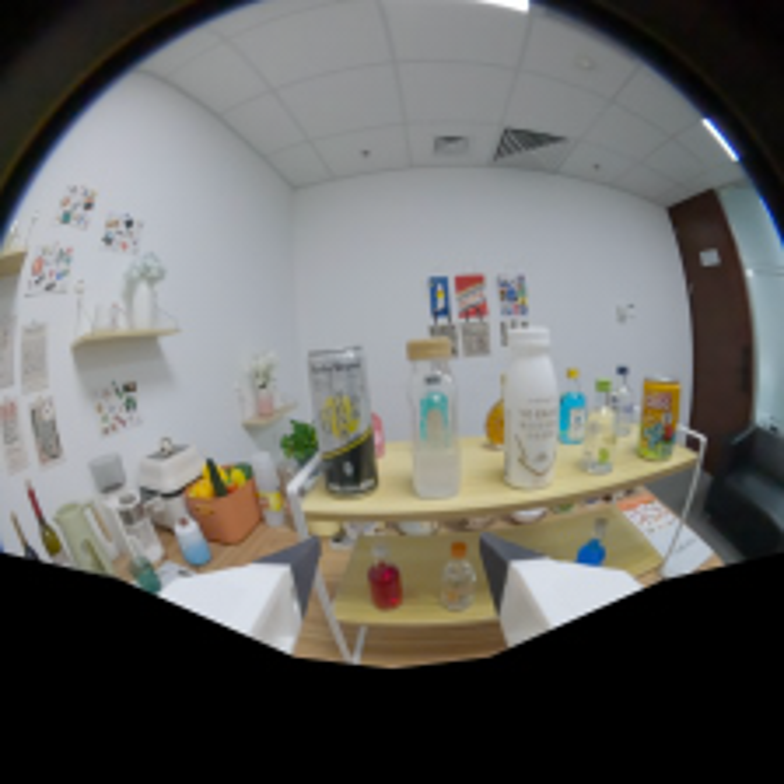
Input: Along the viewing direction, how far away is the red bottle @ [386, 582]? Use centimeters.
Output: About 30.1 cm.
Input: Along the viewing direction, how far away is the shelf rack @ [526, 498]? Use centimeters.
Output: About 24.5 cm.
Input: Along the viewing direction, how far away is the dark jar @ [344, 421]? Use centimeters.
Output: About 27.1 cm.
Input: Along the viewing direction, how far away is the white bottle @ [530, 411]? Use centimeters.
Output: About 24.8 cm.
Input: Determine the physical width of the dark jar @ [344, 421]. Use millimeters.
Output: 45 mm wide.
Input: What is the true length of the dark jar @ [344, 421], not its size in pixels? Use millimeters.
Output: Estimated 131 mm.
